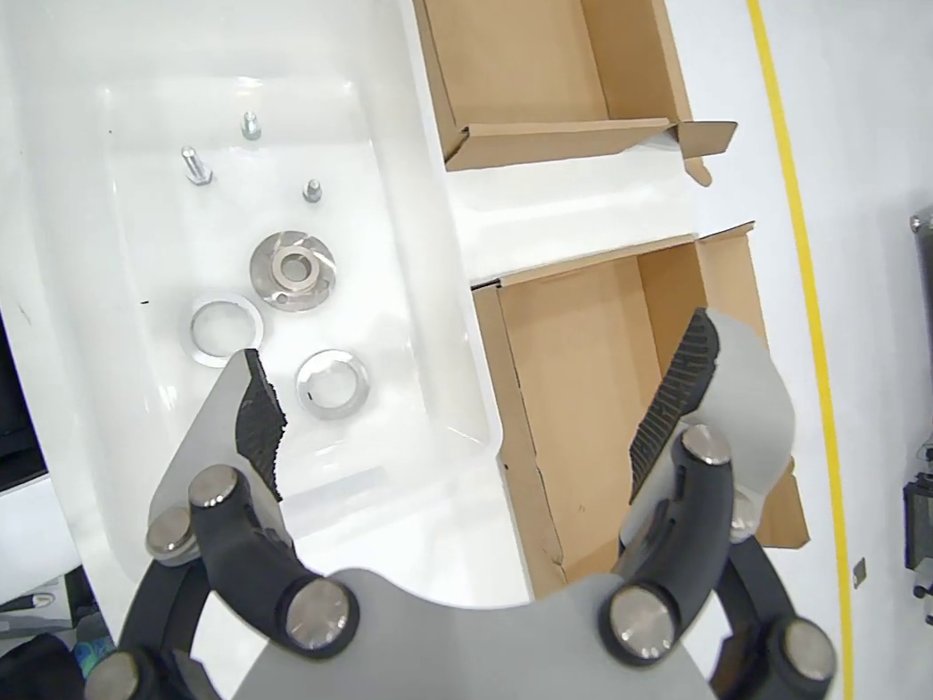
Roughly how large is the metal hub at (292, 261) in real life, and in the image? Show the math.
Real span ~ 5.7 cm
Endpoints: (292, 231), (292, 312)
Span in pixels = 312 - 231 = 81 px
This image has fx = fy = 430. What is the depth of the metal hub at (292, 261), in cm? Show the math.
Distance from the camera = focal length * real span / span in pixels = 430 * 5.7 / 81 = 30.3 cm
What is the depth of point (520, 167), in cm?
39.2
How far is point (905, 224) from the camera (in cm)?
214.0
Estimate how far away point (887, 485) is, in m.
2.052
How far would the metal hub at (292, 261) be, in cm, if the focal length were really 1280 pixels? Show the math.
Distance from the camera = focal length * real span / span in pixels = 1280 * 5.7 / 81 = 90.1 cm
